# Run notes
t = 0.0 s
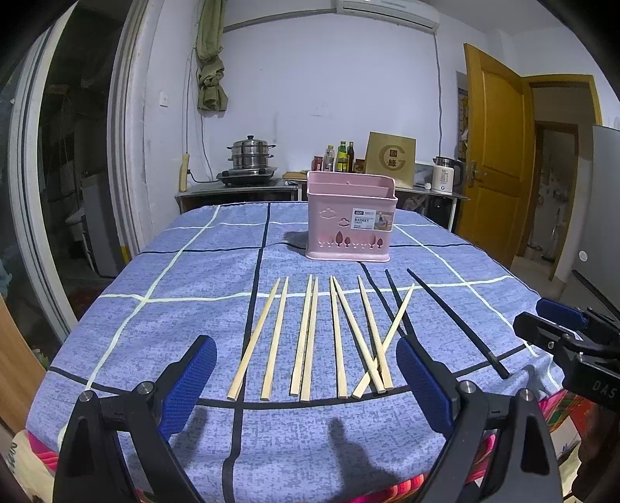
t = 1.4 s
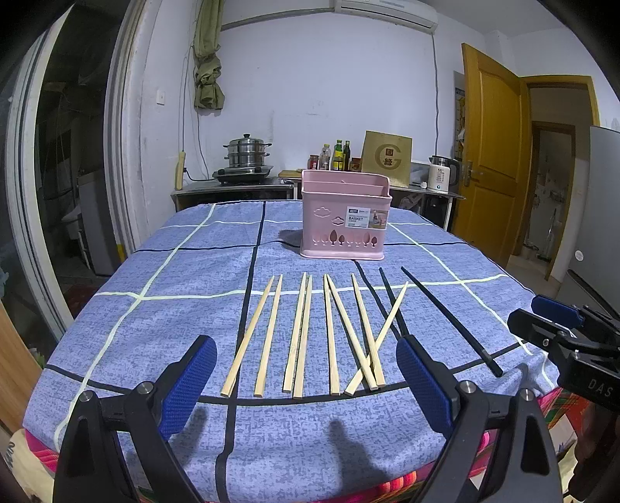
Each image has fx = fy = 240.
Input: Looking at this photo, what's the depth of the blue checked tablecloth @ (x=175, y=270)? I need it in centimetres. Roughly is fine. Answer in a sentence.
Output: The z-distance from the camera to the blue checked tablecloth @ (x=175, y=270) is 34 cm.
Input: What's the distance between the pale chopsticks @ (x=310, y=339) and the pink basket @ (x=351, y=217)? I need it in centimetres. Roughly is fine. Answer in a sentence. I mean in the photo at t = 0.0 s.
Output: The Euclidean distance from the pale chopsticks @ (x=310, y=339) to the pink basket @ (x=351, y=217) measures 21 cm.
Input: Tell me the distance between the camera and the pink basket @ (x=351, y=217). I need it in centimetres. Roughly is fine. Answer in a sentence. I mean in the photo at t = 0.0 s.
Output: The image puts the pink basket @ (x=351, y=217) at a depth of 37 cm.
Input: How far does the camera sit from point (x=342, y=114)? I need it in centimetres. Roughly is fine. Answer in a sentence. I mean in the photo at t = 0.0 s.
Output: The distance from the camera to point (x=342, y=114) is 145 cm.
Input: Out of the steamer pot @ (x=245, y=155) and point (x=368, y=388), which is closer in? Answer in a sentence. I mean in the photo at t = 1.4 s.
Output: Of the steamer pot @ (x=245, y=155) and point (x=368, y=388), the lower depth value goes to point (x=368, y=388).
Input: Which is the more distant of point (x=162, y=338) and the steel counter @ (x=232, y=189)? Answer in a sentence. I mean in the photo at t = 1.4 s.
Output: Between point (x=162, y=338) and the steel counter @ (x=232, y=189), the more distant from the lens is the steel counter @ (x=232, y=189).
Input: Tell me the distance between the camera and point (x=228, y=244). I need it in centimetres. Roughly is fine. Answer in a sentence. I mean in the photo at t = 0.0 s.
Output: The camera depth at point (x=228, y=244) is 44 cm.
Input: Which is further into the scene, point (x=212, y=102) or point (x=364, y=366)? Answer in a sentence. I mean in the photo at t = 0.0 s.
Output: In terms of distance to the camera, between point (x=212, y=102) and point (x=364, y=366) the larger belongs to point (x=212, y=102).
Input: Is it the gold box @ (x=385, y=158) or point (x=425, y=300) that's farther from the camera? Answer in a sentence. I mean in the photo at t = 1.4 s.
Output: As for the gold box @ (x=385, y=158) and point (x=425, y=300), the farther away is the gold box @ (x=385, y=158).
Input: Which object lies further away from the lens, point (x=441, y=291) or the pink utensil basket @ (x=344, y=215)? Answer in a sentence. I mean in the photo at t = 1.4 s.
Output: Comparing the pink utensil basket @ (x=344, y=215) and point (x=441, y=291), the more distant object is the pink utensil basket @ (x=344, y=215).
